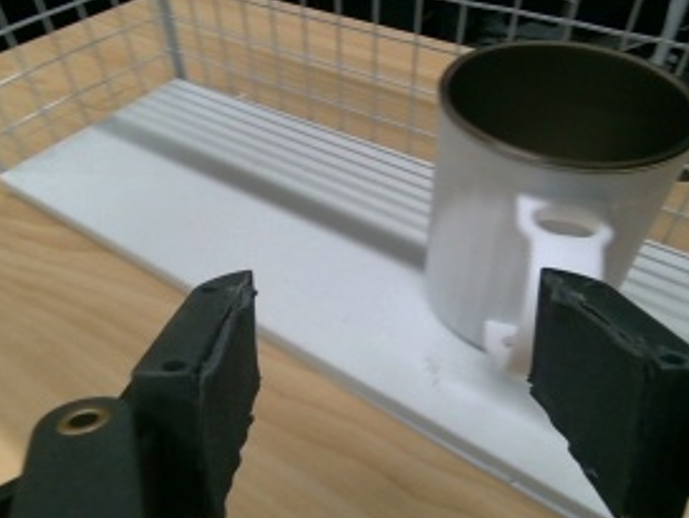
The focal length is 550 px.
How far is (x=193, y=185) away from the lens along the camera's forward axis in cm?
32.7

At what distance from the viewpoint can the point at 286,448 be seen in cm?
22.4

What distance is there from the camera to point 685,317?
247mm

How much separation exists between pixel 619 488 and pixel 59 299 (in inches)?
11.13

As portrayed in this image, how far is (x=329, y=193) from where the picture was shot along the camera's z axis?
317mm

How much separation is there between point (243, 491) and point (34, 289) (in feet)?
0.547

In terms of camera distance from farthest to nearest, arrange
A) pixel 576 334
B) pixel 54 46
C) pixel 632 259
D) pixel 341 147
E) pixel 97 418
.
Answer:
pixel 54 46 > pixel 341 147 > pixel 632 259 > pixel 576 334 > pixel 97 418

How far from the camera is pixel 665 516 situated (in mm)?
74

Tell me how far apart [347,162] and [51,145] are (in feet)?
0.724

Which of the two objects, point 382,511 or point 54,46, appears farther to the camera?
point 54,46

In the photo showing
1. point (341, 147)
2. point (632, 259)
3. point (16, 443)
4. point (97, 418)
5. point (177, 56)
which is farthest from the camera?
point (177, 56)

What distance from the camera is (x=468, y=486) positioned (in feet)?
0.688

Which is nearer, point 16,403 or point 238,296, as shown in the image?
point 238,296

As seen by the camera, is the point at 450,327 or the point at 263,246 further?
the point at 263,246

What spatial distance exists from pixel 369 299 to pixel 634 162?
0.134 meters

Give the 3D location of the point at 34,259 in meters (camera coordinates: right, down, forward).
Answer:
(-0.174, 0.000, 0.309)

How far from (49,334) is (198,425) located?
0.241m

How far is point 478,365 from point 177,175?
0.696ft

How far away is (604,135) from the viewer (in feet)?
0.728

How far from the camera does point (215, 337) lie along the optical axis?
0.252ft

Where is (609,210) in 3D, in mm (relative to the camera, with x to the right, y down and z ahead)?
(79, -14, 164)

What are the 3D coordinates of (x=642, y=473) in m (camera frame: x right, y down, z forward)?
(0.040, 0.029, 0.072)

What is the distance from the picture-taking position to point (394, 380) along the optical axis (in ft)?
0.745
